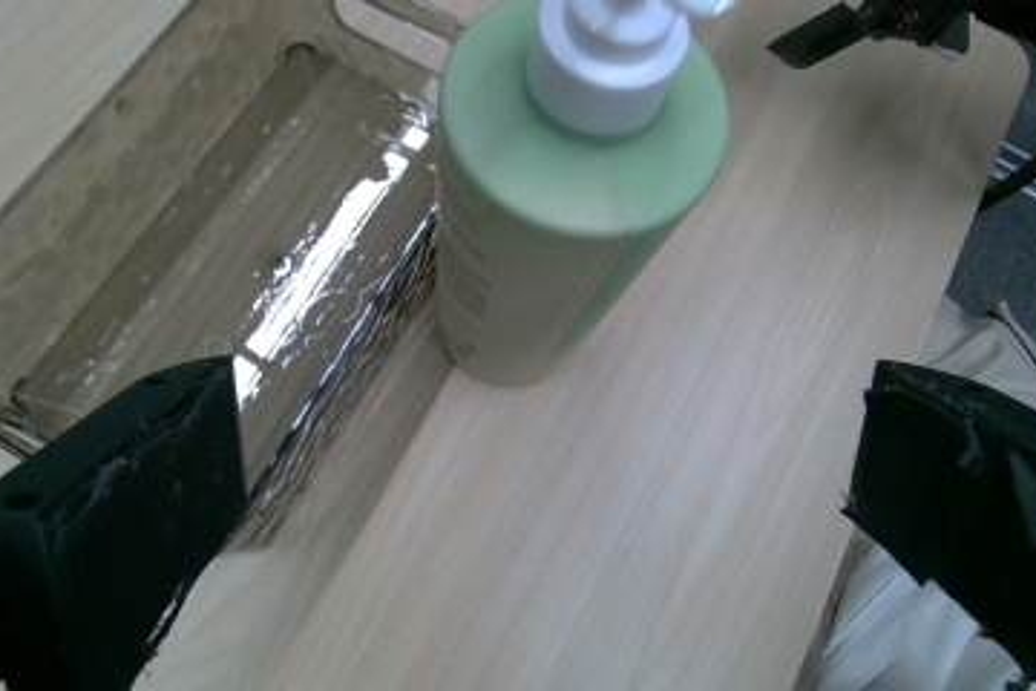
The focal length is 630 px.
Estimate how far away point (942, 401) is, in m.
0.075
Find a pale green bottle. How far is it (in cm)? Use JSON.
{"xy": [582, 93], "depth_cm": 14.0}
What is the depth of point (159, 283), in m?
0.329
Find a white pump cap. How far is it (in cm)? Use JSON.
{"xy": [608, 53], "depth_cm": 13.3}
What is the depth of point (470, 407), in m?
0.324
